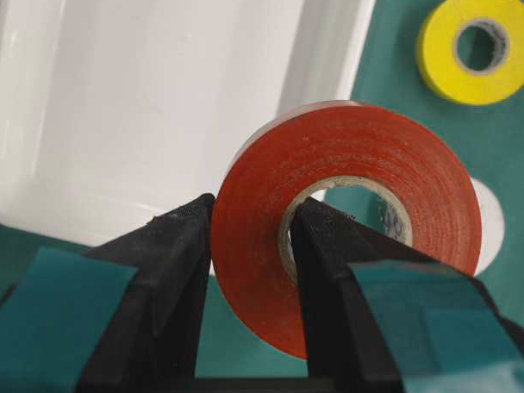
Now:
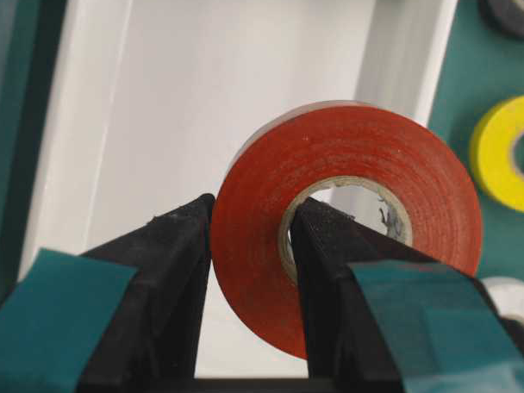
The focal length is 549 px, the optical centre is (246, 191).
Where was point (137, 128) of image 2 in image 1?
[91, 18]
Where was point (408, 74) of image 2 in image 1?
out of view
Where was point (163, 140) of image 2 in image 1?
[117, 30]
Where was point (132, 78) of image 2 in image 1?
out of view
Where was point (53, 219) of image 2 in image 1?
[5, 102]
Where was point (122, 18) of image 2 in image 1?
out of view
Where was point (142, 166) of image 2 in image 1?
[96, 57]
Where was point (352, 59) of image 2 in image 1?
out of view
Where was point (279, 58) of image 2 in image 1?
out of view
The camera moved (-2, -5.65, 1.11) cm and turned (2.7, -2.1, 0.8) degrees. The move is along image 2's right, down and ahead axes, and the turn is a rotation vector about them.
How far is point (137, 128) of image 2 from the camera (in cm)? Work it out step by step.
In image 1: (91, 18)
Lens distortion: small
Without the rotation = (91, 18) rotated by (-2.7, 2.1, -0.8) degrees = (112, 50)
Parallax in y = 50 - 128 = -78 px
Pixels from centre = 50 - 191 = -141 px
Depth = (focal length * move down - pixels from centre * move ahead) / parallax = (549 * (-5.65) - (-141) * 1.11) / (-78) = (-3101.85 - (-156.51)) / (-78) = -2945.34 / (-78) = 37.8 cm
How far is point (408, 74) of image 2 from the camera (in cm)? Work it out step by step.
In image 1: out of view, so can't triangulate
Estimated depth ≈ 34.0 cm
